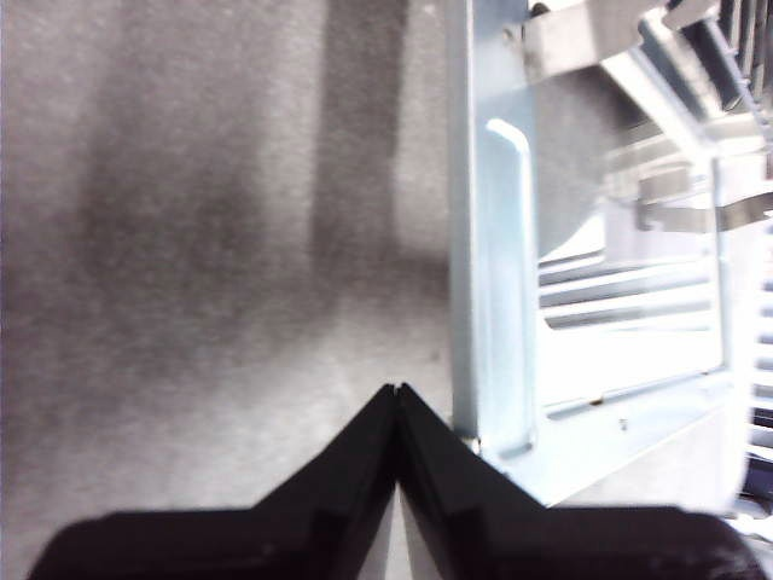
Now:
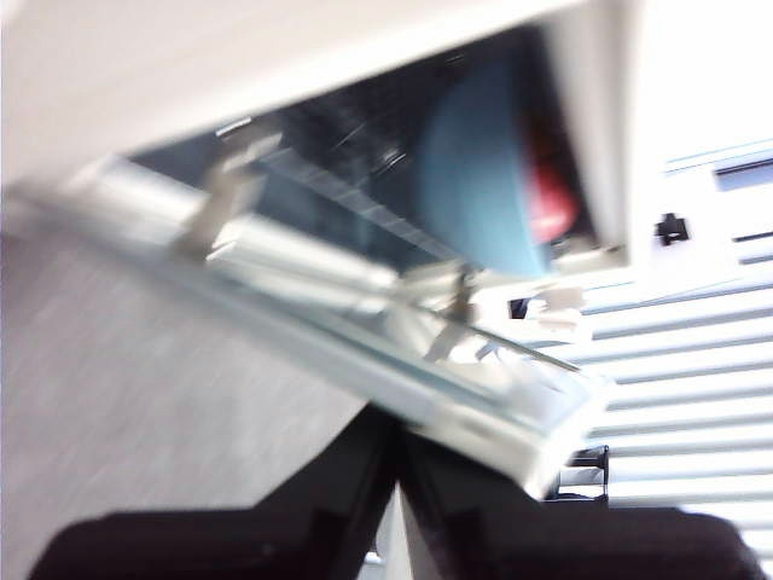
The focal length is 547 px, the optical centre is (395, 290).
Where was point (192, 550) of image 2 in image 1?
on the gripper
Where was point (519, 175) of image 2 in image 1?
out of view
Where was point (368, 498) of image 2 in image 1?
on the gripper
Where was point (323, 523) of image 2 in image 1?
on the gripper
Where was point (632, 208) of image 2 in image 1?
out of view
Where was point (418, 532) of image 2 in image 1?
on the gripper
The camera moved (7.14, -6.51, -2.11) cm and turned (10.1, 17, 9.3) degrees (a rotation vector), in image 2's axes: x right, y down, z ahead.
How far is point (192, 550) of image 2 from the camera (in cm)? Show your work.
Match in image 1: it moves with the camera, so can't triangulate
Depth by eye ~ 5.3 cm
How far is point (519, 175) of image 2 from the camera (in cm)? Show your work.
Match in image 1: out of view, so can't triangulate
Depth by eye ~ 20.3 cm
